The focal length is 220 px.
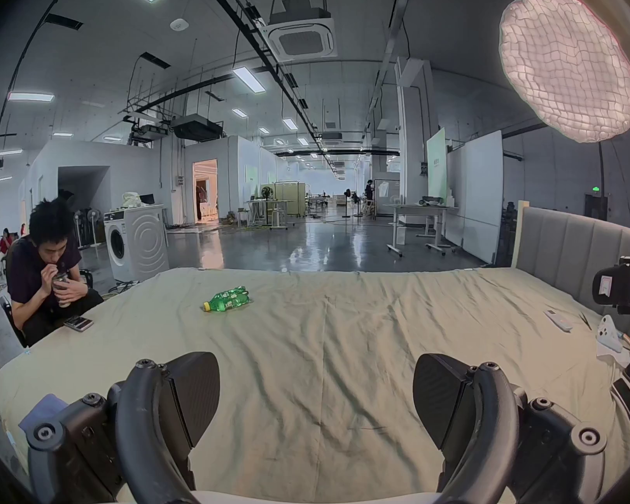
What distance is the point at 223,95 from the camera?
5.553 m

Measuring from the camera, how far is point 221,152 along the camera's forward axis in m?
6.434

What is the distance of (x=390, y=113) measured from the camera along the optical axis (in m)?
5.852

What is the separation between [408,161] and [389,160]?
5.212ft

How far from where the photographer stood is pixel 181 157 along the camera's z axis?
6.286 m

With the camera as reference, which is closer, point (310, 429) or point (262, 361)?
point (310, 429)

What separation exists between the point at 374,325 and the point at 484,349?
307mm

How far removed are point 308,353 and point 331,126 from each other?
8.250 metres

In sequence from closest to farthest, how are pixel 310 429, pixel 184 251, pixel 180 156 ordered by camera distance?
pixel 310 429 < pixel 184 251 < pixel 180 156

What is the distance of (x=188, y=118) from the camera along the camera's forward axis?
16.336 ft

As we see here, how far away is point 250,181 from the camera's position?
703.1cm

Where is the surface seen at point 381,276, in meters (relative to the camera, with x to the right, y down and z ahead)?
(0.298, 0.109, 0.958)

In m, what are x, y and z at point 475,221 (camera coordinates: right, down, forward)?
(2.379, -0.462, 2.716)

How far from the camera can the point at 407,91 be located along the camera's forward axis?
4727mm

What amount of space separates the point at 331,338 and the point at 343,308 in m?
0.167

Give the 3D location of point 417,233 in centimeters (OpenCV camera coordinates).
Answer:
(226.6, -40.4, 458.3)

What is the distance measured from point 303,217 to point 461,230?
184.68 inches

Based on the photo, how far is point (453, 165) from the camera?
333.3 centimetres

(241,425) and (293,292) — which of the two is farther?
(293,292)

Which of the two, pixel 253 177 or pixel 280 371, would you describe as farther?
pixel 253 177

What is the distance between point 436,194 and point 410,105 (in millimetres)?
3169

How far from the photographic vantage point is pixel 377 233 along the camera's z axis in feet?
15.777

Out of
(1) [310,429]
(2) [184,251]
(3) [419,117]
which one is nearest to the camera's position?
(1) [310,429]
